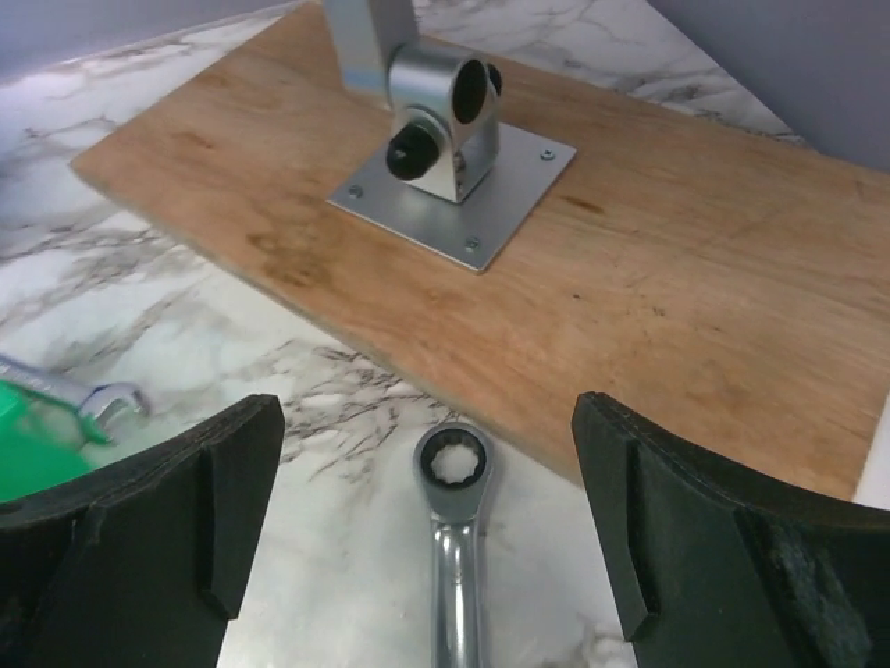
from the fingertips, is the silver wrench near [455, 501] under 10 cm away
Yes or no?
yes
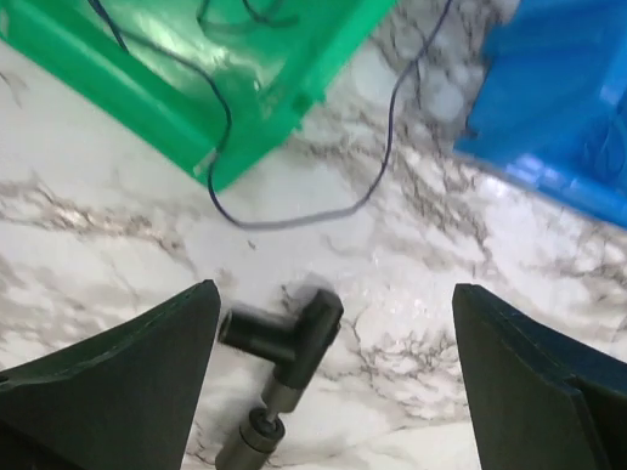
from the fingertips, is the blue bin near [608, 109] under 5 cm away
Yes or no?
no
